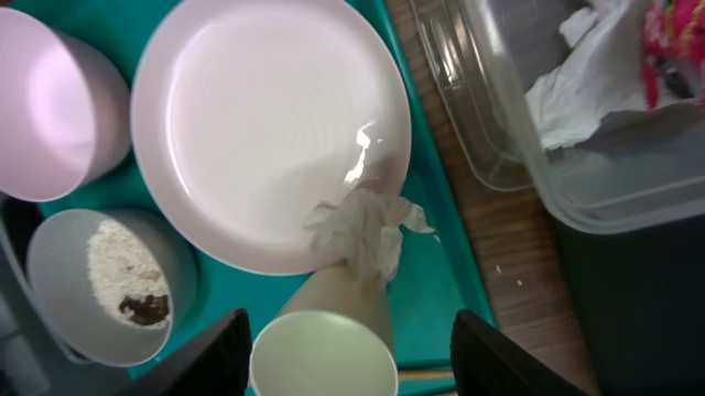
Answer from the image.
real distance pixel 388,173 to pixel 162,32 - 166mm
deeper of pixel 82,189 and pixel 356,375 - pixel 82,189
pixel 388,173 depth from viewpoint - 224mm
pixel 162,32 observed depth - 221mm
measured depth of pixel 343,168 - 236mm
